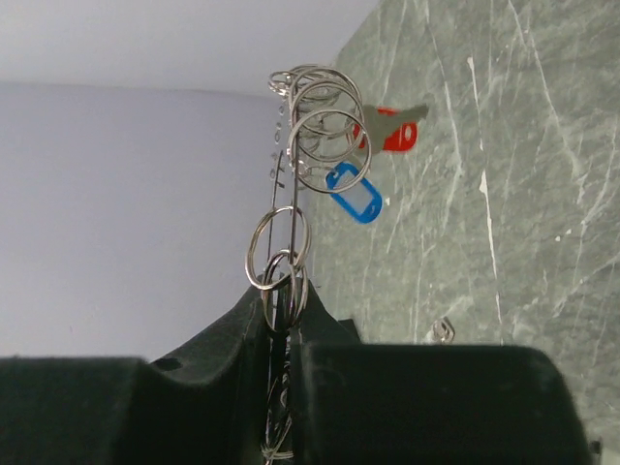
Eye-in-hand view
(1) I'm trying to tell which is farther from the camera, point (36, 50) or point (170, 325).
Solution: point (170, 325)
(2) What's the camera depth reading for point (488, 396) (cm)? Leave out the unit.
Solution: 3.2
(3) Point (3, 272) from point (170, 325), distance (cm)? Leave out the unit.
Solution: 29.4
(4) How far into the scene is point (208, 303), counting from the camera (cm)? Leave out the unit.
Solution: 81.5
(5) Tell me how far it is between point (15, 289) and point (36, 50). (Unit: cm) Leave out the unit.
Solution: 39.7
